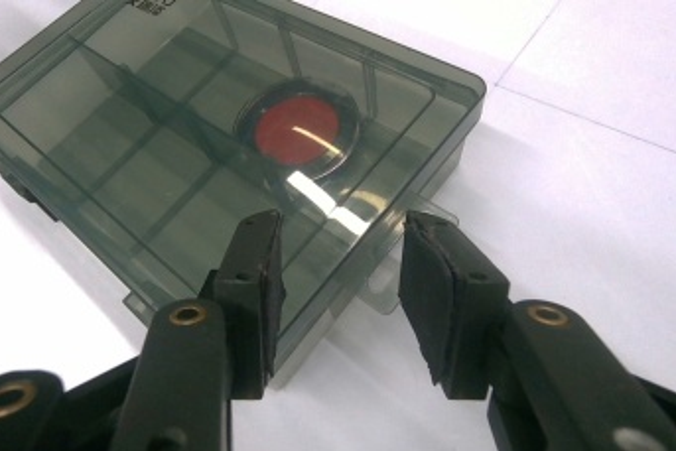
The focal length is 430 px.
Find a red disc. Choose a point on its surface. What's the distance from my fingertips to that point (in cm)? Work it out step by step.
Where the fingertips would meet: pixel (342, 261), depth ~ 11.2 cm
Red disc: pixel (296, 128), depth ~ 20.1 cm
Forward = object depth - fingertip depth = 20.1 - 11.2 = 8.9 cm
Right of the fingertips ~ -1.4 cm
Down from the fingertips ~ -5.7 cm
Distance = sqrt(forward**2 + right**2 + down**2) = sqrt(8.9**2 + (-1.4)**2 + (-5.7)**2) = 10.7 cm
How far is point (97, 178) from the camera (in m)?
0.23
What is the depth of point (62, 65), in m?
0.22
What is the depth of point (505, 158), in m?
0.19
